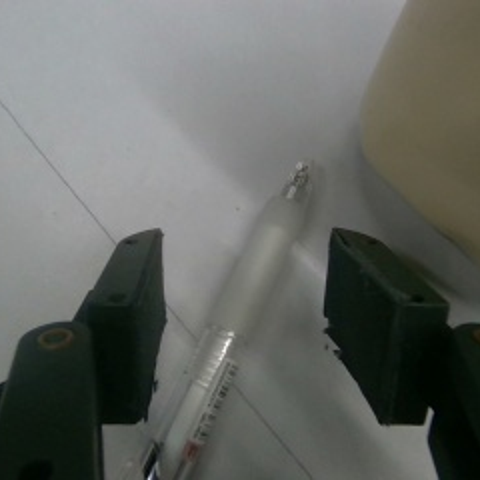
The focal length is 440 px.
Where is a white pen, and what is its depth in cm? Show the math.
Location: (245, 295)
Edge pixels: (213, 312), (251, 329)
Size in the image = sqrt((251 - 213)^2 + (329 - 312)^2) = 42 px
True size: about 1.1 cm
Depth = focal length * true size / size in the image = 440 * 1.1 / 42 = 11.5 cm
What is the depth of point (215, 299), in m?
0.118
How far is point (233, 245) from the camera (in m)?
0.123
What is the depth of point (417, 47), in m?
0.085
